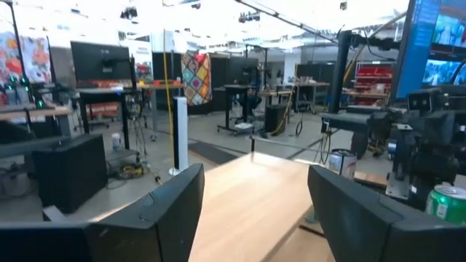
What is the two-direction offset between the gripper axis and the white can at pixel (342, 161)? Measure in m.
right: 0.193 / down: 0.147
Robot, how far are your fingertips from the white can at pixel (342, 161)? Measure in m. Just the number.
0.391
